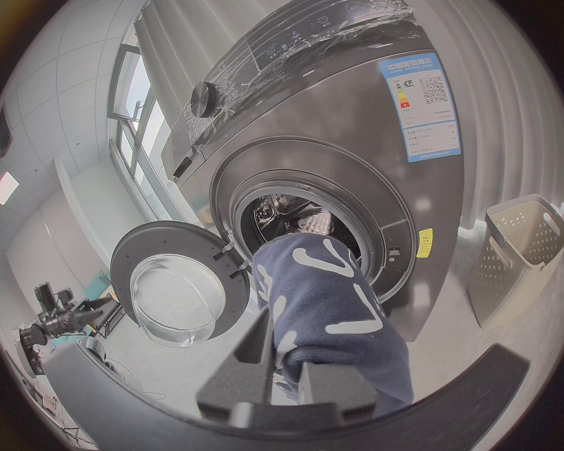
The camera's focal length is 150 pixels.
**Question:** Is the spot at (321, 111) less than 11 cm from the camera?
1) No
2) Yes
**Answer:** 1

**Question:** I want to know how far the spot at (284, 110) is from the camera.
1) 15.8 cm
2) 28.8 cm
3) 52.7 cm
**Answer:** 1

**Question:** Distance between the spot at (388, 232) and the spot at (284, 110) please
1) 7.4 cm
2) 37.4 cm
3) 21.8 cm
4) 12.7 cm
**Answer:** 3

